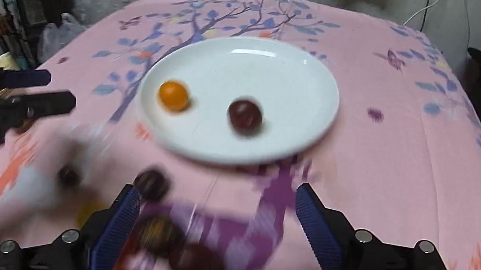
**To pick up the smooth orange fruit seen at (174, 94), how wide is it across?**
3.6 cm.

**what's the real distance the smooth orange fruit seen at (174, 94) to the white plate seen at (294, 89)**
16.0 cm.

